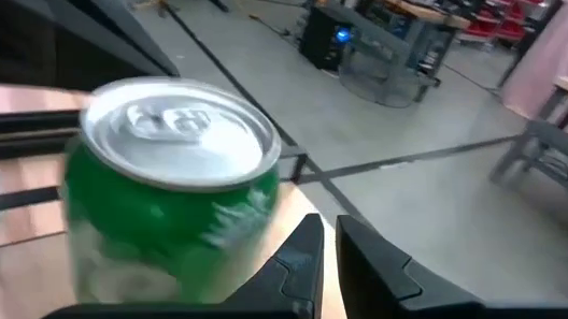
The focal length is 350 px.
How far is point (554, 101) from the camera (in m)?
2.21
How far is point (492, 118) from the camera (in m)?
3.69
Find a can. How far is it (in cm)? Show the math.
Location: (176, 192)
Opposite edges: (61, 190), (278, 190)
Apparent size = 278 - 61 = 217 px
Real size ≈ 6.7 cm
Distance = focal length × real size / apparent size = 350 × 6.7 / 217 = 10.8 cm
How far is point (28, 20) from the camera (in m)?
0.10
